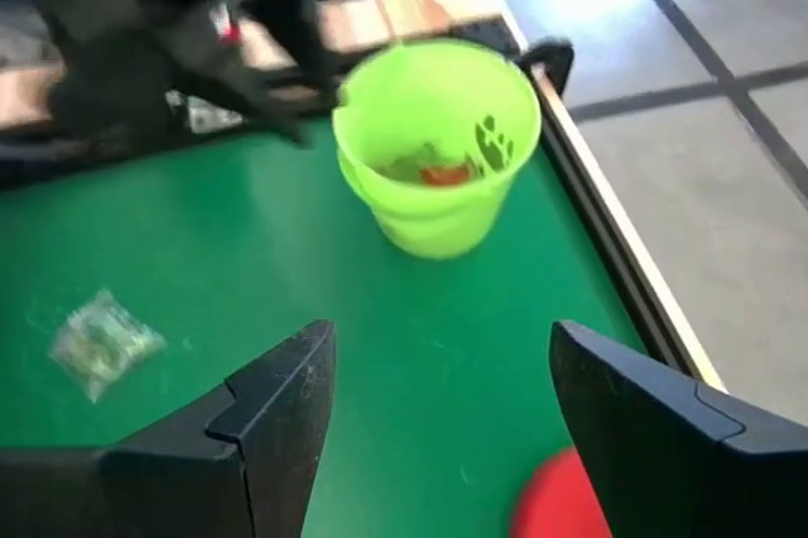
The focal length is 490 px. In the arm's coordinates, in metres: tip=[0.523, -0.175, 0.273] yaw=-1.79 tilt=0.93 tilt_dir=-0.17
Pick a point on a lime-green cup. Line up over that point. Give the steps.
Lime-green cup: pixel (436, 93)
Spot straight below the gripper: (450, 501)
Offset right in the picture: about -0.001 m
Offset up in the picture: about 0.302 m
Picture right, in the arm's axes = (cos(yaw), sin(yaw)) = (cos(-1.79), sin(-1.79)) = (-0.217, -0.976)
Picture up, in the arm's axes = (-sin(yaw), cos(yaw)) = (0.976, -0.217)
Move = offset right * picture right + offset up * picture up = -0.001 * (-0.217, -0.976) + 0.302 * (0.976, -0.217) = (0.295, -0.065) m
Target = tip + move = (0.523, -0.175) + (0.295, -0.065) = (0.818, -0.240) m
Distance to move = sqrt(0.295^2 + (-0.065)^2) = 0.302 m
Lined up already (within 0.02 m)? 0.302 >= 0.02, so no
